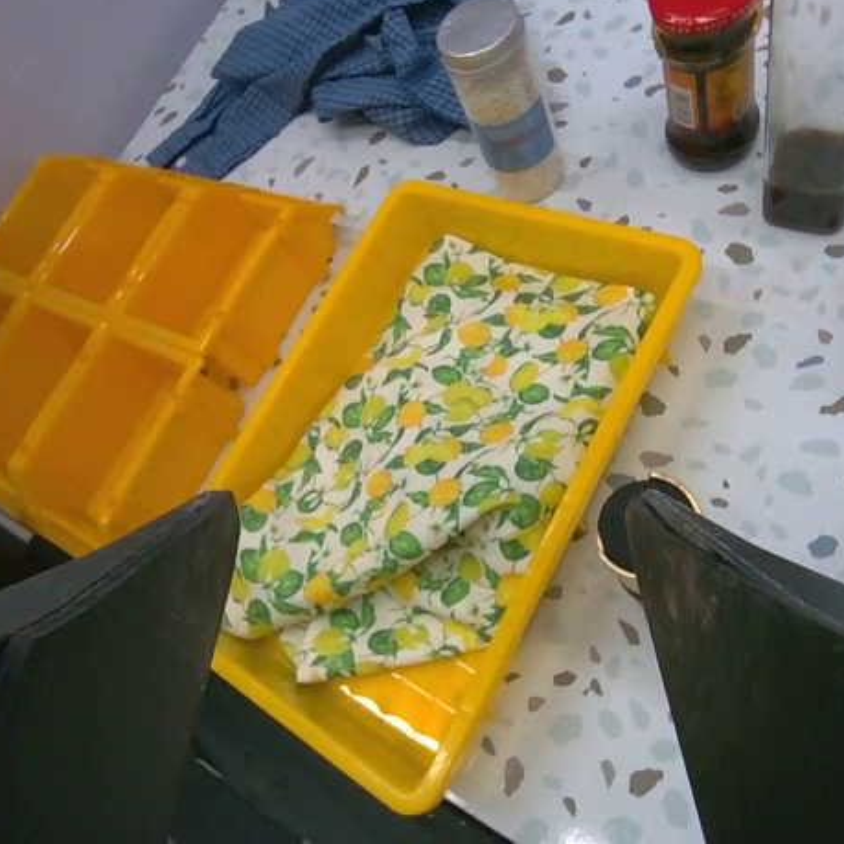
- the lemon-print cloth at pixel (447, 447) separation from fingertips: 31.9 cm
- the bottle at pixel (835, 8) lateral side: Right
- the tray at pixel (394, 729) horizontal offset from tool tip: Left: 2.4 cm
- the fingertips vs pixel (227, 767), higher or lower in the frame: Higher
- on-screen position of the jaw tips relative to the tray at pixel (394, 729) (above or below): Above
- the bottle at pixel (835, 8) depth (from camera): 34.6 cm
